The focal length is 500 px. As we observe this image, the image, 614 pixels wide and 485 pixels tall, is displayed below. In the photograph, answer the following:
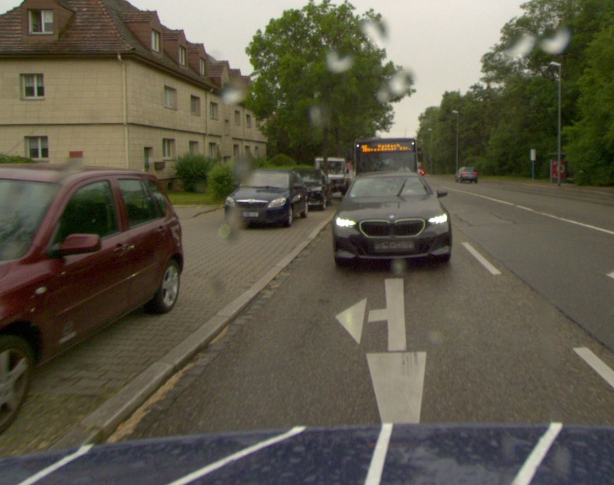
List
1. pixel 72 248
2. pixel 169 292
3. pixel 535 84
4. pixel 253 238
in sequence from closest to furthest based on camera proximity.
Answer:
pixel 72 248, pixel 169 292, pixel 253 238, pixel 535 84

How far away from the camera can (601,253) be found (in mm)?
8403

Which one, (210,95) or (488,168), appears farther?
(488,168)

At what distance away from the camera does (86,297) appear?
4.01m

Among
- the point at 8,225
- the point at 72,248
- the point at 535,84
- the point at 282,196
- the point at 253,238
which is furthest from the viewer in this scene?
the point at 535,84

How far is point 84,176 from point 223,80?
1445cm

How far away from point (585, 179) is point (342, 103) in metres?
27.4

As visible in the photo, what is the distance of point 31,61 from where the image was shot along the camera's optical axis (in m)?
22.3

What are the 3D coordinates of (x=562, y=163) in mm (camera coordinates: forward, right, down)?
(43959, 24535, -7336)

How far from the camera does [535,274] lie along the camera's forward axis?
282 inches

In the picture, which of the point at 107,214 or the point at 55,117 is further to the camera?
the point at 55,117

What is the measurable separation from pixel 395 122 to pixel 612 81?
2100cm

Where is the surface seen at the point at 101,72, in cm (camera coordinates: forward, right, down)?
(2201, -844, -724)

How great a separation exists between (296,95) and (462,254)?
51.7 ft

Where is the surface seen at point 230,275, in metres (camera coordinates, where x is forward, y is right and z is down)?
(8.32, -1.11, 0.47)

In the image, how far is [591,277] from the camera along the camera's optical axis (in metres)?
6.79

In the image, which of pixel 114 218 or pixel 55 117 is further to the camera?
pixel 55 117

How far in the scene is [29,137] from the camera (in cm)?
2322

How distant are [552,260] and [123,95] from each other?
19491mm

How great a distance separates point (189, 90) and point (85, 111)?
7.20m

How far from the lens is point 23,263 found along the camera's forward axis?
3.93 metres

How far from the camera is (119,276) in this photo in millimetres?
4469

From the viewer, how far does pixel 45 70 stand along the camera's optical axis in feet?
73.1
